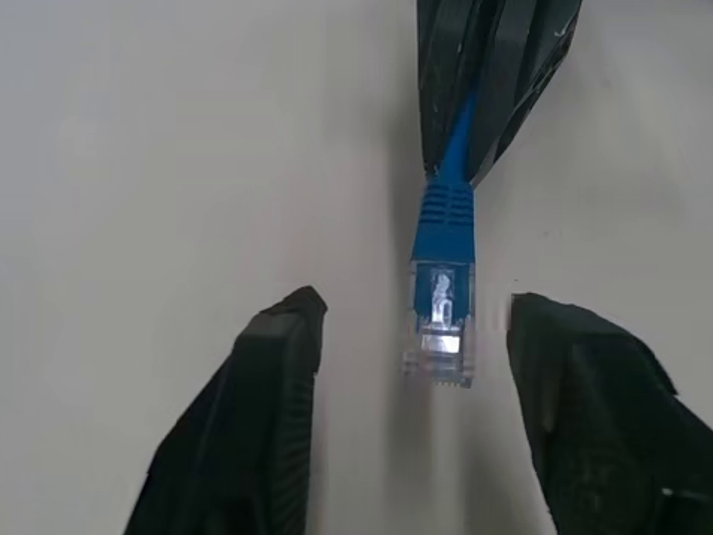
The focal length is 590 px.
Operator: Next, the distance between the spot at (380, 163) and the spot at (482, 38). Give it in cm.
Robot: ~8.6 cm
Operator: Next, the distance between the spot at (446, 154) and the spot at (154, 344). Give it in cm.
Robot: ~10.6 cm
Operator: Next, the distance between the spot at (349, 423) and the spot at (555, 322). Give it in cm.
Robot: ~7.7 cm
Operator: Which is the closer of the two, the spot at (446, 154) or the spot at (612, 156)?
Robot: The closer one is the spot at (446, 154).
Operator: Of the spot at (380, 163) and the spot at (482, 38), which sits deeper in the scene?
Robot: The spot at (380, 163) is further away.
Operator: Farther one, the spot at (154, 344) or the spot at (349, 423)?
Robot: The spot at (154, 344) is farther.
Operator: Need depth of the spot at (555, 322) from the camera. Give it in cm.
Robot: Maybe 8.6 cm.
